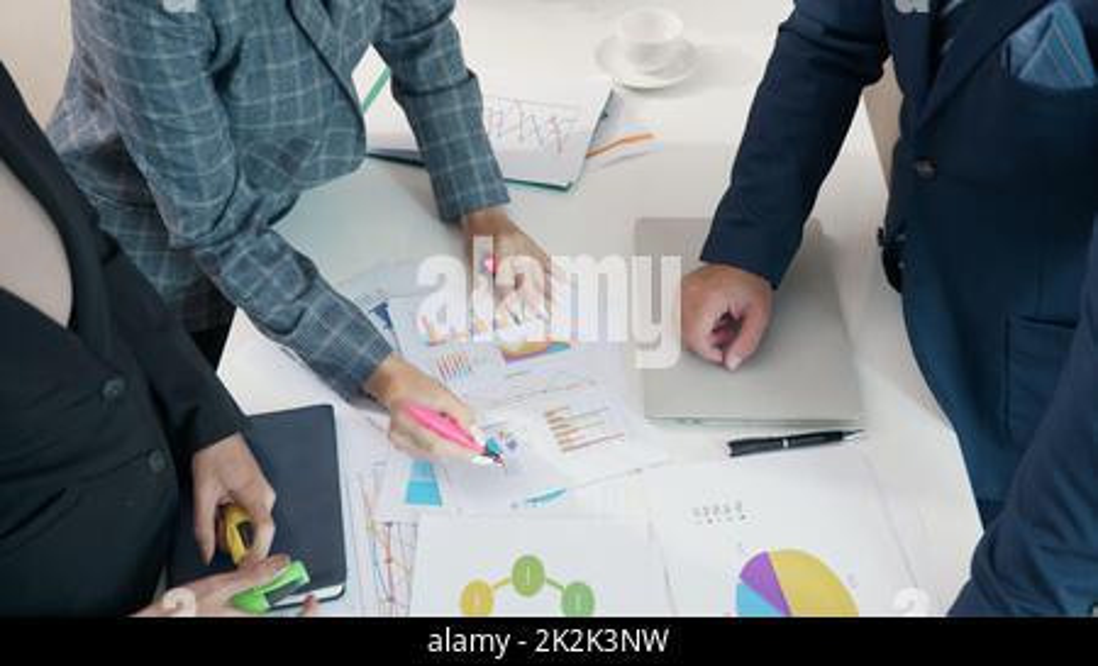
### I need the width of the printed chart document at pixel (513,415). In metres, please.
About 0.17 m.

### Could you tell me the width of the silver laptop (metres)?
About 0.28 m.

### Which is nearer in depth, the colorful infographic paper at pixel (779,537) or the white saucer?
The colorful infographic paper.

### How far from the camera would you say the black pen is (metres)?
About 1.52 m.

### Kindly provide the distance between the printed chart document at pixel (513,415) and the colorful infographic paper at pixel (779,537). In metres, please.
About 0.29 m.

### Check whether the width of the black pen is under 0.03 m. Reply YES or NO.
YES.

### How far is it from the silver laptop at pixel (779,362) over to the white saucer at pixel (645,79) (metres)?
About 0.50 m.

